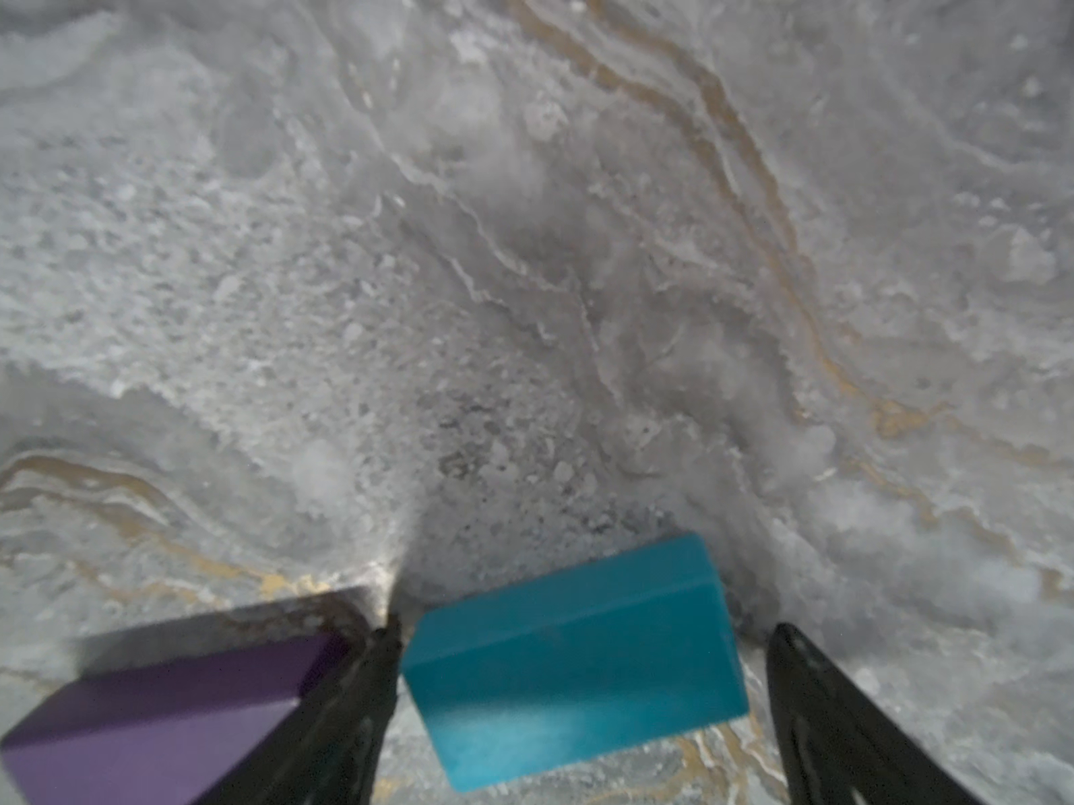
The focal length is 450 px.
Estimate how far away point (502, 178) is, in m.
0.078
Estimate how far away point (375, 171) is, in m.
0.077
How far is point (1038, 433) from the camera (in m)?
0.091
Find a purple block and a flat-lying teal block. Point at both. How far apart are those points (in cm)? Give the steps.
Purple block: pixel (133, 739), depth ≈ 8.5 cm
Flat-lying teal block: pixel (577, 663), depth ≈ 8.3 cm
Difference in the image plane ≈ 8.5 cm
Depth difference = 8.5 − 8.3 = 0.2 cm
Total distance = √(difference in the image plane² + depth difference²) = √(8.5² + 0.2²) = 8.5 cm
